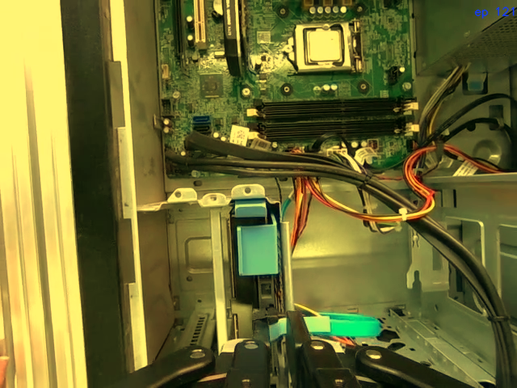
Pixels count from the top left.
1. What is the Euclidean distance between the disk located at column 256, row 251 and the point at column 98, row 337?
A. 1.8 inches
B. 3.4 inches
B.
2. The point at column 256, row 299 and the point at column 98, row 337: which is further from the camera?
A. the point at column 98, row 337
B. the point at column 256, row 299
B.
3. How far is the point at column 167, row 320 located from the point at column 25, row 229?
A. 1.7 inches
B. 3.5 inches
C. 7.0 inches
C.
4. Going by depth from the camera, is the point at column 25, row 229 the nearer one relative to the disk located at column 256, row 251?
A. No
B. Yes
A.
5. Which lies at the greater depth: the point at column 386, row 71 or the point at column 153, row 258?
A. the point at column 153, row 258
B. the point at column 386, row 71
B.
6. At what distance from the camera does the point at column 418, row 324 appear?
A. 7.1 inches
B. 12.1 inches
B.
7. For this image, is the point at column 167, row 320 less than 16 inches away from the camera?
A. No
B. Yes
B.
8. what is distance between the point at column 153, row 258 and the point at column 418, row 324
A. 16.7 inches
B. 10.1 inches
B.
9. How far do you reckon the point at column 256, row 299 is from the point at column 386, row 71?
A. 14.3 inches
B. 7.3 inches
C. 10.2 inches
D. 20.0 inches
C.
